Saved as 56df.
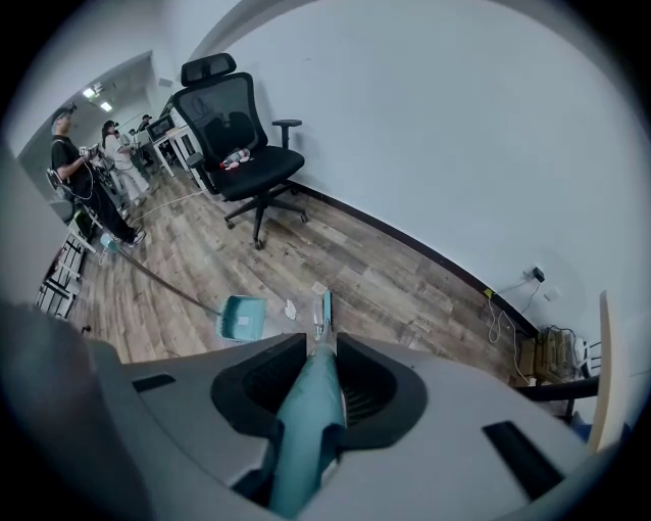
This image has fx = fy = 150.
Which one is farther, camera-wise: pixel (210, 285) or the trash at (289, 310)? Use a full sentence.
From the camera's viewpoint, the farther of pixel (210, 285) and the trash at (289, 310) is pixel (210, 285).
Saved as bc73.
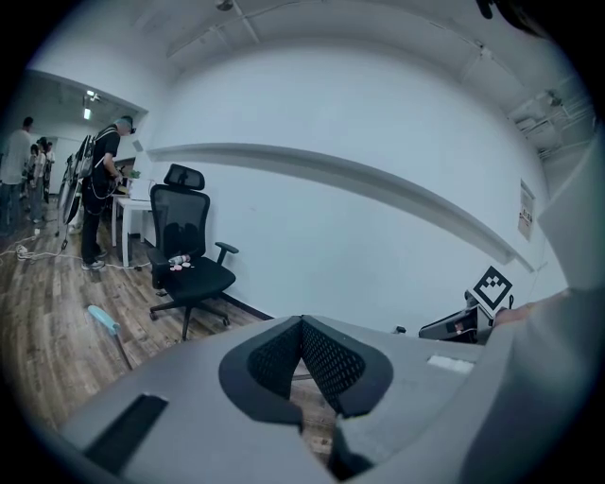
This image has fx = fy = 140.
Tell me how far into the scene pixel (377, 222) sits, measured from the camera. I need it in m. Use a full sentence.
In this image, the depth of pixel (377, 222) is roughly 0.981 m.
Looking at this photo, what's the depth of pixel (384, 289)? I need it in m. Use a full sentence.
Along the camera's viewing axis, pixel (384, 289) is 1.027 m out.
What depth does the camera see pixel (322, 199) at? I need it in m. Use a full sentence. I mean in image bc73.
Seen from the camera, pixel (322, 199) lies at a depth of 1.044 m.
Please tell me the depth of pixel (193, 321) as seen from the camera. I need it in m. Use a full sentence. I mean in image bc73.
From where the picture was taken, pixel (193, 321) is about 0.933 m away.
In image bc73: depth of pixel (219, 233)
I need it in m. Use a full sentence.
Looking through the camera, pixel (219, 233) is about 1.276 m away.
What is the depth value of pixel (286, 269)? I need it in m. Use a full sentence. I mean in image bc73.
Along the camera's viewing axis, pixel (286, 269) is 1.174 m out.
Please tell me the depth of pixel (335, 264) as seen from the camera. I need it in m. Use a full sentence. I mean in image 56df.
As far as I can tell, pixel (335, 264) is 0.941 m from the camera.
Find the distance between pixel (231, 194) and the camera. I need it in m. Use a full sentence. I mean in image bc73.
Pixel (231, 194) appears at a camera distance of 1.201 m.
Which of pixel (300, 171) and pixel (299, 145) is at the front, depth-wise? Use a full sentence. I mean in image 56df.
Of pixel (300, 171) and pixel (299, 145), the one in front from the camera's view is pixel (299, 145).
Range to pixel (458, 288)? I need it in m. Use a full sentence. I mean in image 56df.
As far as I can tell, pixel (458, 288) is 0.729 m from the camera.
